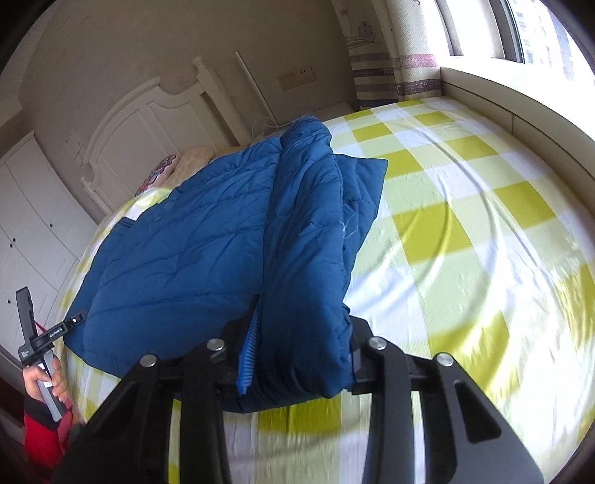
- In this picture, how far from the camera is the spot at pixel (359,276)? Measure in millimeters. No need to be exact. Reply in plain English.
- Looking through the camera, the spot at pixel (359,276) is about 167mm away.
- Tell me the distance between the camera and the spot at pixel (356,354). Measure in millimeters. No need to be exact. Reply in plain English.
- Relative to the camera, the spot at pixel (356,354) sits at a depth of 73mm.
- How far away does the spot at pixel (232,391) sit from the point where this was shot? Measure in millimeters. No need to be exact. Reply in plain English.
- The spot at pixel (232,391) sits 62mm from the camera.
